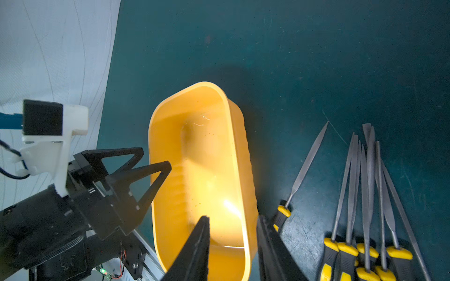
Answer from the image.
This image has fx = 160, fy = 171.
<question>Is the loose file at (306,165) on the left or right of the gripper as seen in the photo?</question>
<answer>It's right for the loose file at (306,165).</answer>
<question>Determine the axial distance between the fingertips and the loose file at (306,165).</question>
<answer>4.1 in ahead.</answer>
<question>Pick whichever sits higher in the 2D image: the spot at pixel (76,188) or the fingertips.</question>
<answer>The spot at pixel (76,188) is higher in the 2D image.</answer>
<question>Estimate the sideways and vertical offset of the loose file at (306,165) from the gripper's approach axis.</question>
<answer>It's 4.0 in right and 1.1 in down in the gripper's frame.</answer>
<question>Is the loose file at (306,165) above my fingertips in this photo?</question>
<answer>Yes.</answer>
